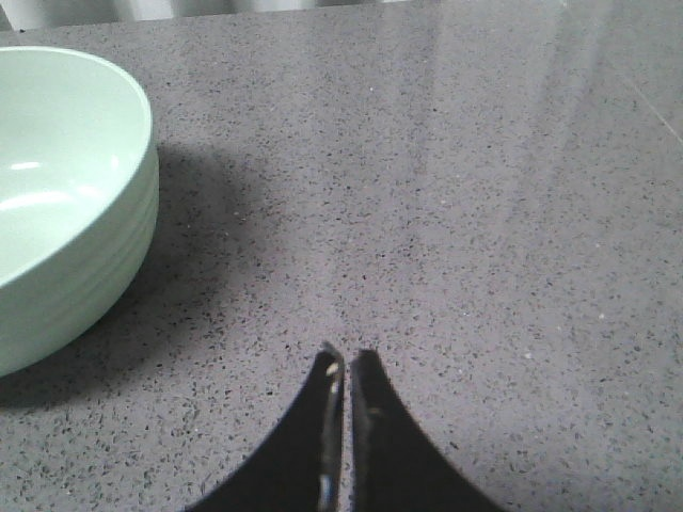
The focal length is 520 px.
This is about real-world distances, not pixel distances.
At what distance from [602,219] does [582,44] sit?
0.228 metres

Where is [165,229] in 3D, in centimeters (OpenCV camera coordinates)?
(-11.5, -1.0, 33.5)

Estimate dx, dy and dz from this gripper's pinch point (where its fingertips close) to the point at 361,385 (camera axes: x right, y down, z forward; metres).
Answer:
(0.002, -0.006, -0.020)

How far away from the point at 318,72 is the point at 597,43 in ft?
0.832

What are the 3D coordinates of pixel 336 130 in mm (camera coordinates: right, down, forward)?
(-7, -88, 402)

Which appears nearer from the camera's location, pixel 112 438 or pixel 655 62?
pixel 112 438

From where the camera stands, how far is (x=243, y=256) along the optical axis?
31.8 cm

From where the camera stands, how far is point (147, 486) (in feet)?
0.750

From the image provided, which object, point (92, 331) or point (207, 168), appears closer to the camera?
point (92, 331)

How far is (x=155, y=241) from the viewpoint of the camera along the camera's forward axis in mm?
328

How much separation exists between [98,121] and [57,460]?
0.184 m

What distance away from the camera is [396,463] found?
2.90 inches

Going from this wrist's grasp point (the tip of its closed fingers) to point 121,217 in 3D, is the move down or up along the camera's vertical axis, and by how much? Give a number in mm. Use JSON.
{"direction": "up", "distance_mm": 43}

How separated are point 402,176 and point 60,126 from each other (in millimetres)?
219

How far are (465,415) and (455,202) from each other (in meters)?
0.146

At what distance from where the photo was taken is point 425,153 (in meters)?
0.380

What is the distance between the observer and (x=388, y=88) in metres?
0.440

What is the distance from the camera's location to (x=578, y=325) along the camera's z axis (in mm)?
277

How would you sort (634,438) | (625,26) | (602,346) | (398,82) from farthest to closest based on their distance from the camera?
1. (625,26)
2. (398,82)
3. (602,346)
4. (634,438)

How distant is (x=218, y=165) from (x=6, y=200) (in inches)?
5.19

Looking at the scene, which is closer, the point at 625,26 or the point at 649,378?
the point at 649,378

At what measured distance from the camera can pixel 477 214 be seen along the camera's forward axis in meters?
0.335

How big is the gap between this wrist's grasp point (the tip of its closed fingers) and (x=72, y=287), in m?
0.146

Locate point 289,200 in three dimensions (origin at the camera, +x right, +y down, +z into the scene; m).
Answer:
(-0.038, -0.030, 0.351)

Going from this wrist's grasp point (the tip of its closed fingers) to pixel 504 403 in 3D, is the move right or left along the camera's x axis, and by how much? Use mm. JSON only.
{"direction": "right", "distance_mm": 75}

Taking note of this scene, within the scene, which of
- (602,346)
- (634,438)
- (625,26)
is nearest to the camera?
(634,438)

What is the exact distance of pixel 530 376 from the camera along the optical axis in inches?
10.18
